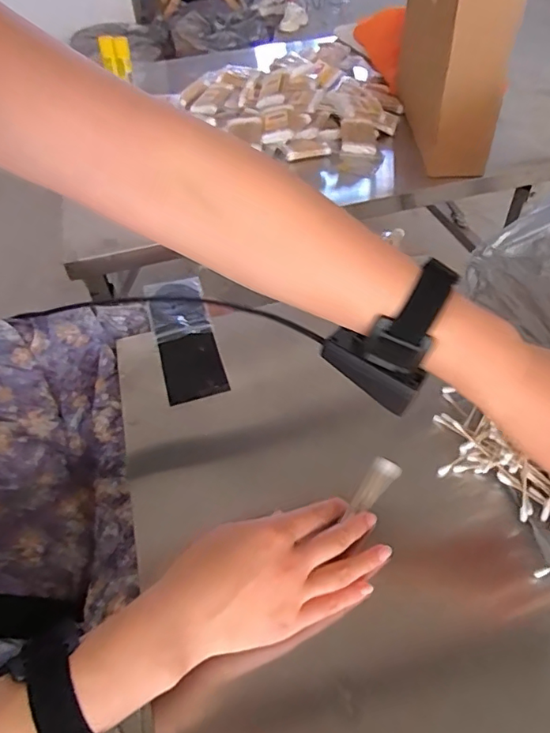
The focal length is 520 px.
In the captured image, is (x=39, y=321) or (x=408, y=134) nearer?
(x=39, y=321)

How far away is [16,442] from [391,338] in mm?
380

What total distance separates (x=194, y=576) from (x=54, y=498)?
0.259 meters

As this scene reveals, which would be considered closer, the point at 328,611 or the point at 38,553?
the point at 328,611

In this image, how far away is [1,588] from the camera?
1.454 feet

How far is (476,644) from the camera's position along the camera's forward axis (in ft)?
1.514

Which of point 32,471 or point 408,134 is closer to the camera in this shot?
point 32,471

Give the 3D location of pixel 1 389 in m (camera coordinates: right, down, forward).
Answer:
(-0.261, 0.022, 0.496)

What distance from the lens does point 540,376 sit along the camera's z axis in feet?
0.953

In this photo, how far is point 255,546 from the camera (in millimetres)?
338

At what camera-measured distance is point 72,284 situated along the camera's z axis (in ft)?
2.373

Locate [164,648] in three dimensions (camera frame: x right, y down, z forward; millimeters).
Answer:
(-62, 158, 295)

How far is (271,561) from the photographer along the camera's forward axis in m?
0.338

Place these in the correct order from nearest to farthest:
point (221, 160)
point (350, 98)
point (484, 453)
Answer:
point (221, 160) → point (484, 453) → point (350, 98)

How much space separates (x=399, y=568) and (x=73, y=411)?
0.373 metres

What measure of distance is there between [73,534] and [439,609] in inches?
14.34

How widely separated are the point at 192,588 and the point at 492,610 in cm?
29.6

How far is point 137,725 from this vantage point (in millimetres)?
755

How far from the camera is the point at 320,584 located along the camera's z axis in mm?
351

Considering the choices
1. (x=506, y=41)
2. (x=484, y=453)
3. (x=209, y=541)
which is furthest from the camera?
(x=506, y=41)

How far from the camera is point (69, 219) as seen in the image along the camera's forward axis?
2.290 ft

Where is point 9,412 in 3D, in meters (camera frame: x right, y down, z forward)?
(-0.255, 0.044, 0.498)

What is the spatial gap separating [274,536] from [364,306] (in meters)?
0.165
